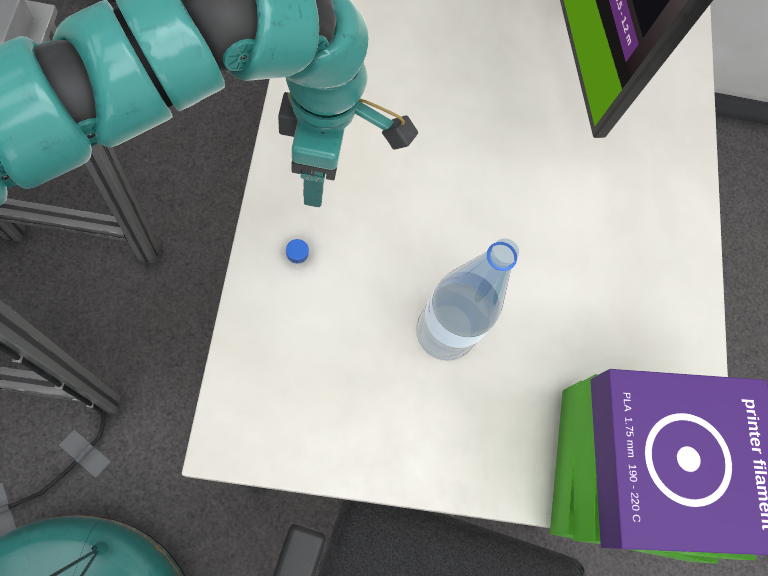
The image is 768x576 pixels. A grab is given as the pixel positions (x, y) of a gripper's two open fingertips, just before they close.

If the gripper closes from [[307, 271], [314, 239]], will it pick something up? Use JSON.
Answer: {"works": false, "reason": "slips"}

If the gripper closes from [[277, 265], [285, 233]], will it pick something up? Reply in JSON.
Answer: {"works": false, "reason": "slips"}

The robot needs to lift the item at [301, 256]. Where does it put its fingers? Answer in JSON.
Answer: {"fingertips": [[279, 252], [315, 253]]}

